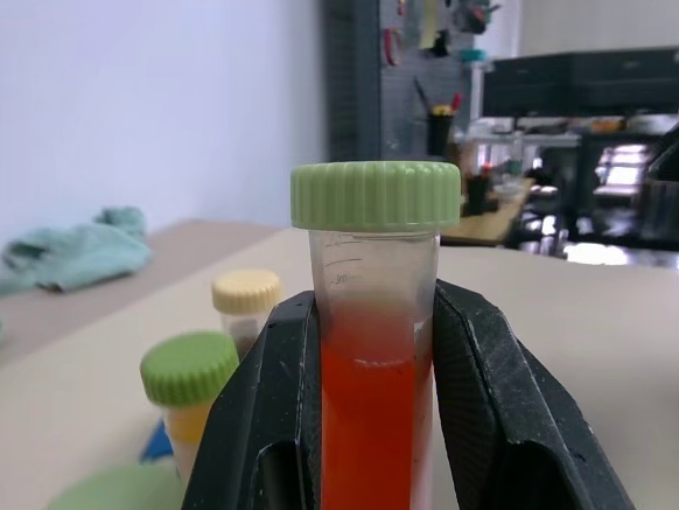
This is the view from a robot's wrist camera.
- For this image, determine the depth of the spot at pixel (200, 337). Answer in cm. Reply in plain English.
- 17.4 cm from the camera.
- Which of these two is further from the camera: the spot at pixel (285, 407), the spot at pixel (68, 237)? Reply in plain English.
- The spot at pixel (68, 237) lies farther out.
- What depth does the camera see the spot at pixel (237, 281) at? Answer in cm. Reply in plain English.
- Depth: 22.8 cm.
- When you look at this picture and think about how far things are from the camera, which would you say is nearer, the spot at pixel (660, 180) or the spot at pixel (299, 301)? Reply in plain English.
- I'd say the spot at pixel (299, 301).
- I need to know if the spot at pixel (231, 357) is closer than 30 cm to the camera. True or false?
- True.
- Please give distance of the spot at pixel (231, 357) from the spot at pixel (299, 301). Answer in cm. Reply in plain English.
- approx 8.2 cm
